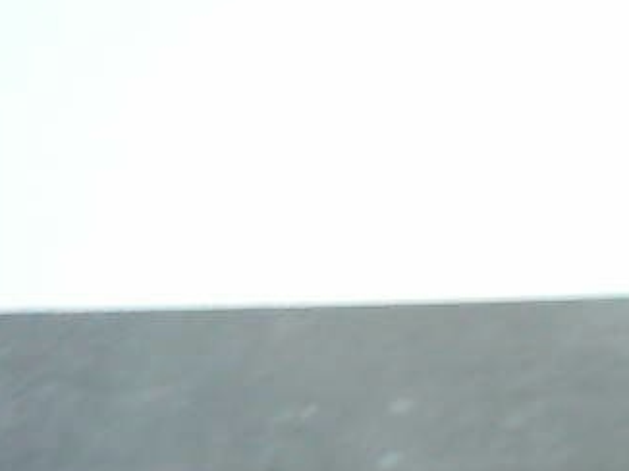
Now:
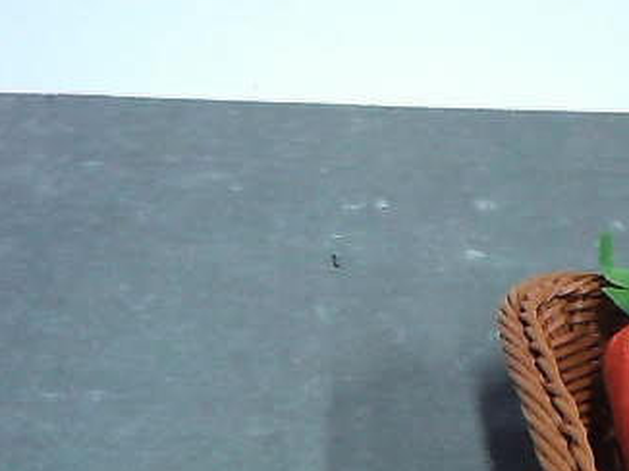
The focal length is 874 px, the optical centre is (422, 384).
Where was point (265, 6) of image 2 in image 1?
[200, 230]
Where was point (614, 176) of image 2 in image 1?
[511, 369]
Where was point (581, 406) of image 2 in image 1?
out of view
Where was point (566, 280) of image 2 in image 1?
out of view
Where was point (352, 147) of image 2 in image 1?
[281, 352]
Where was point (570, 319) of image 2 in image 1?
out of view
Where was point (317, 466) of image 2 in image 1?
out of view
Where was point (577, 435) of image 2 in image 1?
out of view
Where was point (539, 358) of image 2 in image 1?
out of view
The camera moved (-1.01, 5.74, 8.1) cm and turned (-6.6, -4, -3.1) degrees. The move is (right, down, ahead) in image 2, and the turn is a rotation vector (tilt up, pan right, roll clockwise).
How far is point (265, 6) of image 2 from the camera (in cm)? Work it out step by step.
Match in image 1: (200, 230)
Lens distortion: small
Without the rotation = (200, 230) rotated by (6.6, 4, 3.1) degrees = (270, 116)
Disparity in y = 116 - 6 = 110 px
Pixels from centre = 116 - 384 = -268 px
Depth = (focal length * move down - pixels from centre * move ahead) / disparity = (874 * 5.74 - (-268) * 8.1) / 110 = (5016.76 - (-2170.8)) / 110 = 7187.56 / 110 = 65.3 cm
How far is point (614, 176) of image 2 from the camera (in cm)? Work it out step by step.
Match in image 1: (511, 369)
Lens distortion: small
Without the rotation = (511, 369) rotated by (6.6, 4, 3.1) degrees = (578, 274)
Disparity in y = 274 - 176 = 98 px
Pixels from centre = 274 - 384 = -110 px
Depth = (focal length * move down - pixels from centre * move ahead) / disparity = (874 * 5.74 - (-110) * 8.1) / 98 = (5016.76 - (-891)) / 98 = 5907.76 / 98 = 60.3 cm
